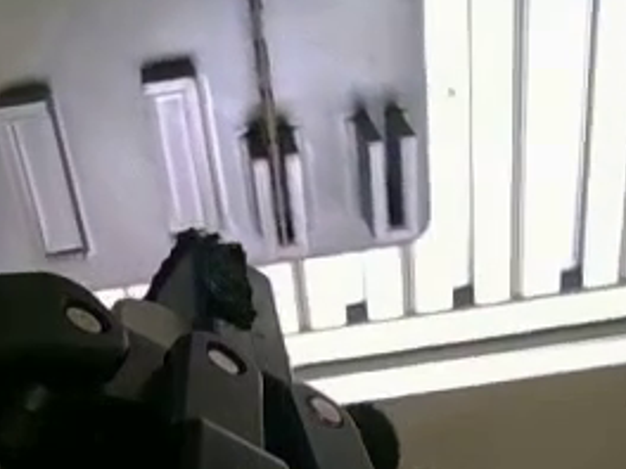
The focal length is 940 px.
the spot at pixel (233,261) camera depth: 6 inches
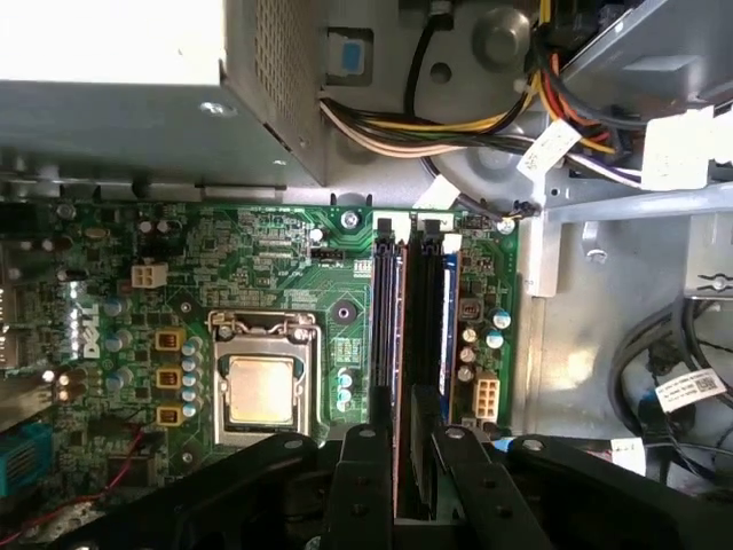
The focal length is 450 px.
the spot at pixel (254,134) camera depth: 4 inches
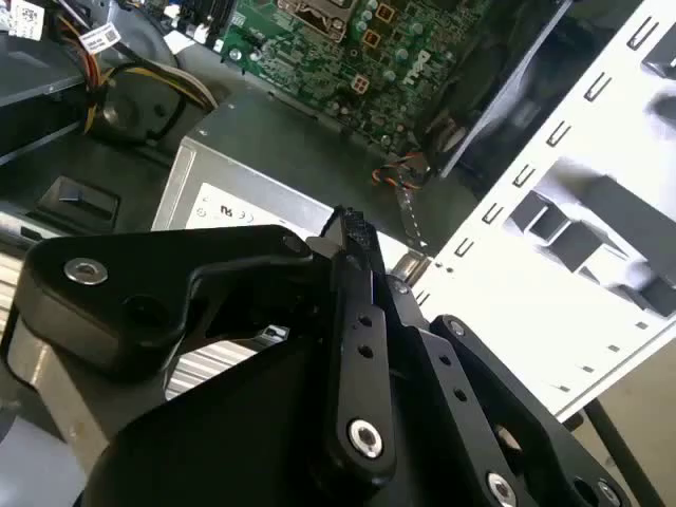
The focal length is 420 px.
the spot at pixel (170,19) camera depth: 12 inches
